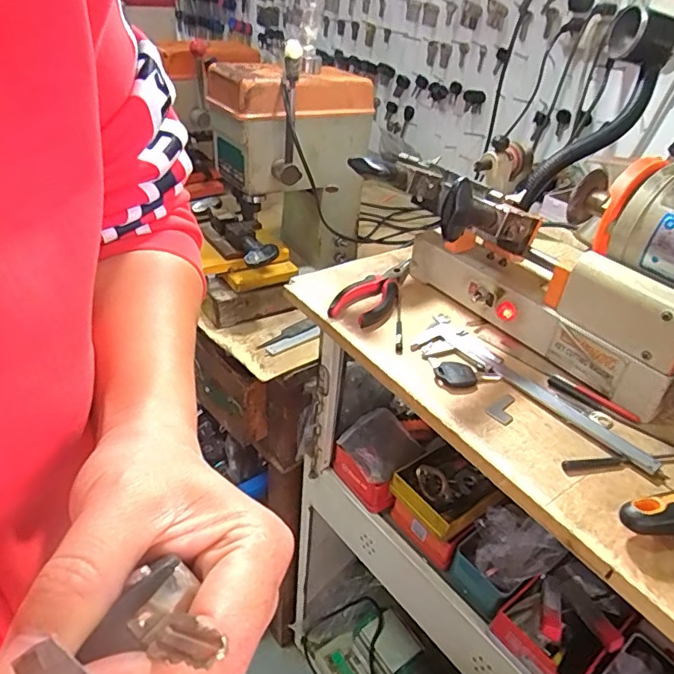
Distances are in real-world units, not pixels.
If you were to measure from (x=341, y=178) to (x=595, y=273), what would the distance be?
1.300 feet

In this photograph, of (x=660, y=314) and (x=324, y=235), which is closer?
(x=660, y=314)

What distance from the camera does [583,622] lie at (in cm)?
56.5

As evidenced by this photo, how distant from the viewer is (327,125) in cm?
71.2

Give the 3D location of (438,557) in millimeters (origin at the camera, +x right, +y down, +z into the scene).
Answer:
(125, 271, 652)

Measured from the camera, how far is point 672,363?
417 millimetres

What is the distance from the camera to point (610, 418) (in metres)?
0.447

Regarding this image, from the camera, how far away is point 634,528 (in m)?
0.347

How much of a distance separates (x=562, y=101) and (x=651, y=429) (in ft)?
2.274

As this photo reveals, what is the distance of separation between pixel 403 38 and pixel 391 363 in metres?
0.926

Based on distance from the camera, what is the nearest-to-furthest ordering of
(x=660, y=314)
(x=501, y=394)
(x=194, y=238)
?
1. (x=194, y=238)
2. (x=660, y=314)
3. (x=501, y=394)

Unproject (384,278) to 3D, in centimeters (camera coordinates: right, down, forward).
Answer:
(5.3, -6.6, 59.3)

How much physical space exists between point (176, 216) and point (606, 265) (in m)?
0.351

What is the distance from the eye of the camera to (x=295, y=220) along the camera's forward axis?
819 millimetres

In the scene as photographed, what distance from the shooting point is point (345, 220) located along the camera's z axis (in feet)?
2.591

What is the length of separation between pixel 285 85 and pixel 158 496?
583 millimetres

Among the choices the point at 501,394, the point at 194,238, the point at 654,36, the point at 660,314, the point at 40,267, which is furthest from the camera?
the point at 654,36

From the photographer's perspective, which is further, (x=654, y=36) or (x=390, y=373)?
(x=654, y=36)

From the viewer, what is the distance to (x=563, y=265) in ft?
1.570

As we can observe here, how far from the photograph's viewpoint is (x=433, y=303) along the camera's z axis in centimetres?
57.9

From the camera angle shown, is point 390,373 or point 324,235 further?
point 324,235

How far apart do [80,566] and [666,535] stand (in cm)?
36.2

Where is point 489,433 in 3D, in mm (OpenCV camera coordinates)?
(123, 77, 428)
